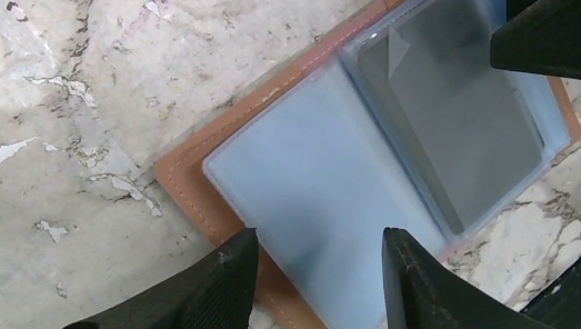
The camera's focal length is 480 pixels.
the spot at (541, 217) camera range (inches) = 8.6
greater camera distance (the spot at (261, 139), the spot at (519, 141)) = spot at (519, 141)
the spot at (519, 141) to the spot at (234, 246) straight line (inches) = 5.3
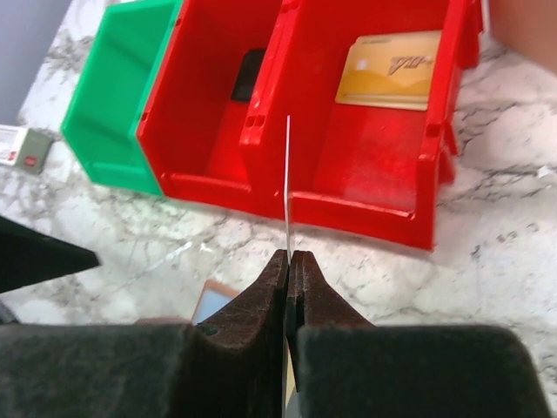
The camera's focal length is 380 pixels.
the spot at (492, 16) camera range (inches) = 9.5
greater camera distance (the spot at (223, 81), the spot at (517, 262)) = spot at (223, 81)
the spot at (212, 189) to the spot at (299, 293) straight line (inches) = 8.8
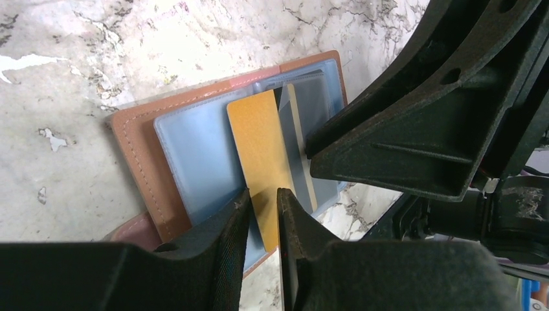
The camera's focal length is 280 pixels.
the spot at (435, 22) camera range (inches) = 6.0
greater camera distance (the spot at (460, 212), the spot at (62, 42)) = spot at (460, 212)
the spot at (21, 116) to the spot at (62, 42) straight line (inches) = 1.1
